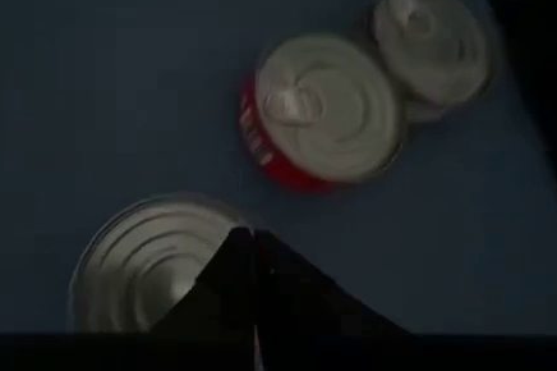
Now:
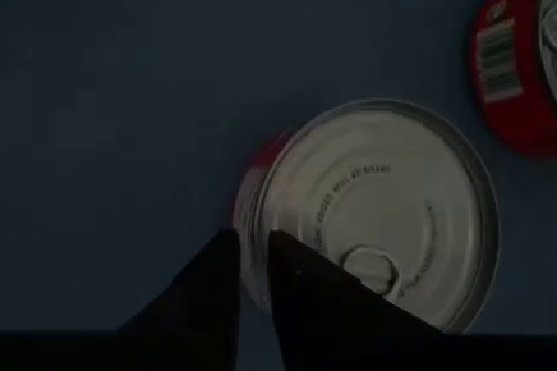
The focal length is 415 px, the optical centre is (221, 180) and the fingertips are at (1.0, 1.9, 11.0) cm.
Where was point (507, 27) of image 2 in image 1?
[249, 113]
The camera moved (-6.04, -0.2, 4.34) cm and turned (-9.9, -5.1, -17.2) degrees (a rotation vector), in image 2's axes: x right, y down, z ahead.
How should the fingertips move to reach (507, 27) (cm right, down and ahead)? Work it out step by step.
In image 1: (249, 113)
Lens distortion: small
With the camera's turn undone = (249, 113) rotated by (9.9, 5.1, 17.2) degrees = (319, 54)
Shift in x = 319 - 507 = -188 px
Pixels from centre = 319 - 221 = 98 px
Depth = (focal length * move right - pixels from centre * move ahead) / shift = (415 * (-6.04) - 98 * 4.34) / (-188) = (-2506.6 - 425.32) / (-188) = -2931.92 / (-188) = 15.6 cm
Right of the camera ~ 10.9 cm
Down from the camera ~ -5.8 cm
From the fingertips = (right, down, depth) - fingertips = (10.9, -5.8, 15.6) - (1.0, 1.9, 11.0) = (9.9, -7.7, 4.6) cm
Between the fingers? no
